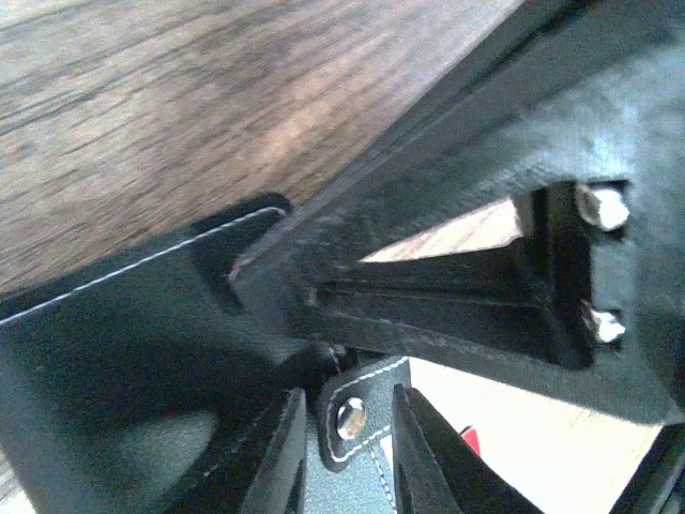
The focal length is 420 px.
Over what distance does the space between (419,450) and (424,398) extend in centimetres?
1.7

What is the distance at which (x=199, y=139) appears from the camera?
9.8 centimetres

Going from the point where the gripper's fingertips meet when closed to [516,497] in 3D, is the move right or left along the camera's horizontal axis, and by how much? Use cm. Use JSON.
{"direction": "right", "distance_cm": 2.1}

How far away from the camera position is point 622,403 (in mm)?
70

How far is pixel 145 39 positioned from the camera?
0.089 m

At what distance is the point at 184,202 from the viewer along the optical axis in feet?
0.322

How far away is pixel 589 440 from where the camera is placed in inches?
8.56

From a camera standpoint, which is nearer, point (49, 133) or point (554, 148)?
point (554, 148)

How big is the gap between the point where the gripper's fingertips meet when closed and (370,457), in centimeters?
3.1

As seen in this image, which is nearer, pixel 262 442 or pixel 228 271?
pixel 262 442

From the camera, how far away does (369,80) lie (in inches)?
4.71

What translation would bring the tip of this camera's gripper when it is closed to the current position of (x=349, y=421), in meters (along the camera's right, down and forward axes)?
(0.000, 0.006, 0.010)

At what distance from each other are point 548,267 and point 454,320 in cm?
2.2

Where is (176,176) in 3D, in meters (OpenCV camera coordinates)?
(-0.039, -0.019, 0.096)

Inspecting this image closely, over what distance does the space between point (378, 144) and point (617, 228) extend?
0.040 m

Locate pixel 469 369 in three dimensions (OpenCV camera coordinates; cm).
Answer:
(2.3, 2.1, 7.9)

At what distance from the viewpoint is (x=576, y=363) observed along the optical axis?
7.1cm

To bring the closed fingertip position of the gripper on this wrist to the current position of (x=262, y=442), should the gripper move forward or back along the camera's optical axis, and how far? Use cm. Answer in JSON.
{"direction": "back", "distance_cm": 2.8}

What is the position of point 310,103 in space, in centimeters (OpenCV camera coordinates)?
(-1.0, -4.2, 11.1)

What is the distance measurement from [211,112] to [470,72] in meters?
0.061

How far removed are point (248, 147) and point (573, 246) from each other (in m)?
0.076

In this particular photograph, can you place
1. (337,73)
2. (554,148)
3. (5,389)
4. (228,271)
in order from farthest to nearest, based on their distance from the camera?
(337,73)
(228,271)
(5,389)
(554,148)

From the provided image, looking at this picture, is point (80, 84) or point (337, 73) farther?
point (337, 73)

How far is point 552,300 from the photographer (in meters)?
0.081

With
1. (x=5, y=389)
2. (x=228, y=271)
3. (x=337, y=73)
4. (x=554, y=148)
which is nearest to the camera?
(x=554, y=148)

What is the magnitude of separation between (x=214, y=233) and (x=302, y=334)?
2.8 centimetres

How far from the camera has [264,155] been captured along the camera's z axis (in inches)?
4.20
